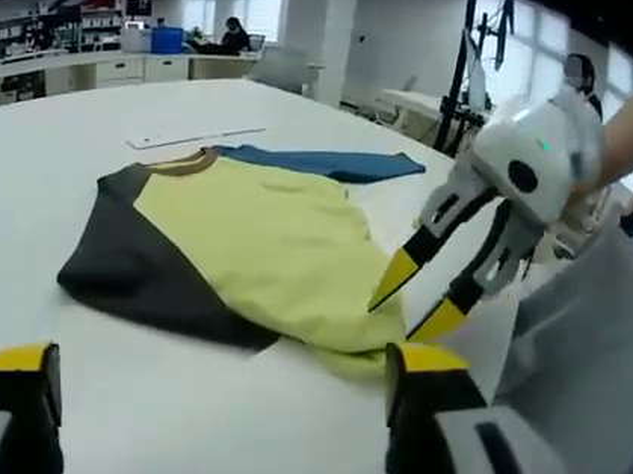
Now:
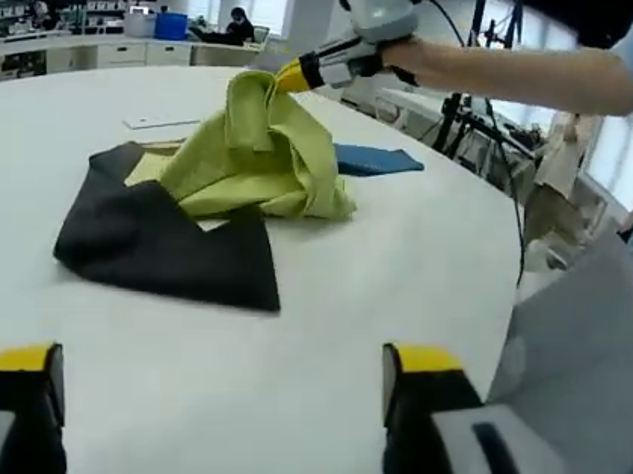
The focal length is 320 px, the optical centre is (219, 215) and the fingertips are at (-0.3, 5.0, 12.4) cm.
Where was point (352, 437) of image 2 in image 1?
[356, 445]
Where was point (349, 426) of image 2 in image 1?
[354, 435]
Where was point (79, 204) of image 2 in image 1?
[89, 230]
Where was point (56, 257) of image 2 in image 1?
[60, 284]
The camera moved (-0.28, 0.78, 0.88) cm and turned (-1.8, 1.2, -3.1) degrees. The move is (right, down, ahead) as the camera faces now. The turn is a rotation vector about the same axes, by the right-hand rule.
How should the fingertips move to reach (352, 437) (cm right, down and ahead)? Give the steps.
In image 1: (356, 445)
Lens distortion: too large to triangulate
Depth ≈ 15.0 cm
Right of the camera ≈ 8.3 cm
Down from the camera ≈ 13.7 cm
From the fingertips = (right, down, depth) - fingertips = (8.3, 13.7, 15.0) - (-0.3, 5.0, 12.4) = (8.6, 8.7, 2.6) cm
Between the fingers? no
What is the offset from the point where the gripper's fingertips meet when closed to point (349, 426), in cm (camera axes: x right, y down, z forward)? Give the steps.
In image 1: (354, 435)
Lens distortion: too large to triangulate
Depth ≈ 15.7 cm
Right of the camera ≈ 8.2 cm
Down from the camera ≈ 13.3 cm
From the fingertips = (right, down, depth) - fingertips = (8.2, 13.3, 15.7) - (-0.3, 5.0, 12.4) = (8.5, 8.3, 3.3) cm
Between the fingers? no
